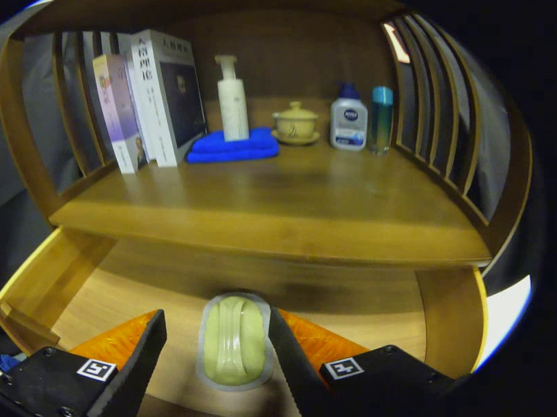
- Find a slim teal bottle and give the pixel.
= (x=381, y=119)
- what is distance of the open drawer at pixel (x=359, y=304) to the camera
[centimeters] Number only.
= 23.8
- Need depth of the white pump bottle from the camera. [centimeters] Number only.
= 32.2
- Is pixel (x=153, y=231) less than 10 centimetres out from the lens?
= no
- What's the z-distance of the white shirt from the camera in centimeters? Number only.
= can't see any white shirt
